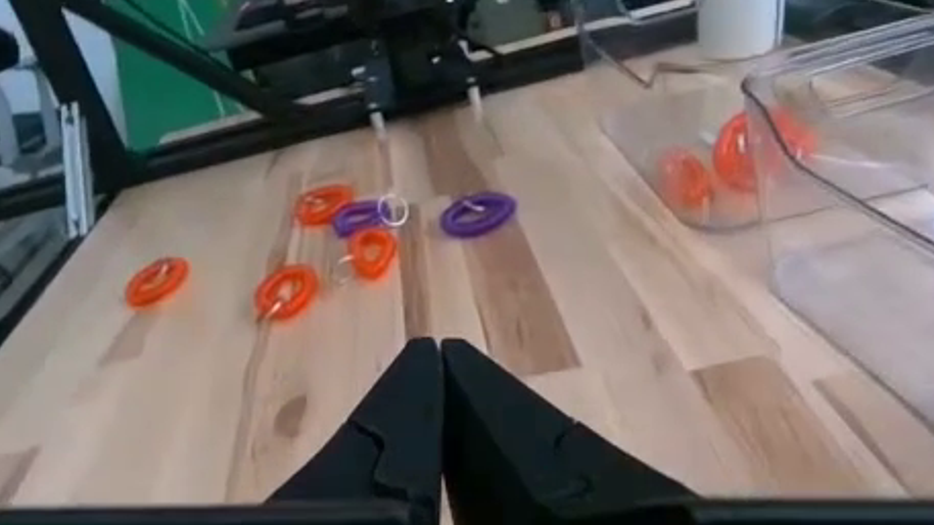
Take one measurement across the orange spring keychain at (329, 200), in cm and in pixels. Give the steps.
Real size ≈ 5.7 cm
Opposite edges: (296, 217), (353, 189)
Size in the image = √((353 - 296)² + (217 - 189)²) = 64 px
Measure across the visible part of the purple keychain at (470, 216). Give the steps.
Real size ≈ 5.9 cm
Opposite edges: (440, 225), (517, 203)
Size in the image = √((517 - 440)² + (225 - 203)²) = 80 px
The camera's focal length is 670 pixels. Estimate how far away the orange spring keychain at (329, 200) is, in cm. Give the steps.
Depth = focal length · real size / size in the image = 670 · 5.7 / 64 = 59.7 cm
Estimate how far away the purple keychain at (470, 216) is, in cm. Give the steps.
Depth = focal length · real size / size in the image = 670 · 5.9 / 80 = 49.4 cm
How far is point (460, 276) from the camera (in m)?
0.44
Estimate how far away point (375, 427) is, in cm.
7.3
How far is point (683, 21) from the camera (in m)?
0.65
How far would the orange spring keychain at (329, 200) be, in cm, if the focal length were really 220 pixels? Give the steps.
Depth = focal length · real size / size in the image = 220 · 5.7 / 64 = 19.6 cm
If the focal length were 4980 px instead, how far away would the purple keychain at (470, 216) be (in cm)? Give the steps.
Depth = focal length · real size / size in the image = 4980 · 5.9 / 80 = 367.3 cm
